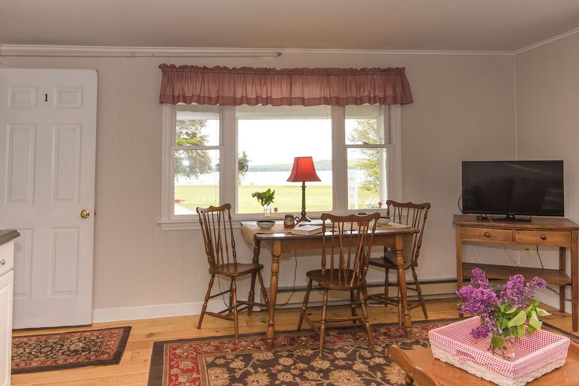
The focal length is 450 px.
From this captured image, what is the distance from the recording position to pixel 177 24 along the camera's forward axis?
12.2 feet

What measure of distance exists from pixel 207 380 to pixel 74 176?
222 centimetres

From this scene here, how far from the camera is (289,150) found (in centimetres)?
439

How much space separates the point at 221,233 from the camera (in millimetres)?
4228

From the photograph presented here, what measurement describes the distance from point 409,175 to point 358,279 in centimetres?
166

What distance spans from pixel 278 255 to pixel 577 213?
272cm

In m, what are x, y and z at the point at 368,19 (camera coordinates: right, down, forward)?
(0.63, -1.36, 3.68)

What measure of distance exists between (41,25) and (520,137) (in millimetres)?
4431

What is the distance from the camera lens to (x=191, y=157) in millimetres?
4257

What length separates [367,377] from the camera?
105 inches

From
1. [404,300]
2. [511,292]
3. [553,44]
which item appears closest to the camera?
[511,292]

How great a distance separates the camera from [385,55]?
453 cm

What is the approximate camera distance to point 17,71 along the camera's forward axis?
3.95m

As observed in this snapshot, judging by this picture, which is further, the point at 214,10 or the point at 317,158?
the point at 317,158

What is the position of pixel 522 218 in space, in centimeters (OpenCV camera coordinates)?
(214, 24, 406)

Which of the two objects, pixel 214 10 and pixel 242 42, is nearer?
pixel 214 10

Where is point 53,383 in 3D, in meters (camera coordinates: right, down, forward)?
(-1.45, 1.18, 2.74)

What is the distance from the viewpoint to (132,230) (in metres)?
4.13

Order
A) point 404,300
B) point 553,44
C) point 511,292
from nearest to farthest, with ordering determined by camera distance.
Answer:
1. point 511,292
2. point 404,300
3. point 553,44

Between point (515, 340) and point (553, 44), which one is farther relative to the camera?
point (553, 44)

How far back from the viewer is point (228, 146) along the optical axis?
4.28 metres

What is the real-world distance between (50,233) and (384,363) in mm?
2940

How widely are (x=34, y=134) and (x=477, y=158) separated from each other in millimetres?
4120
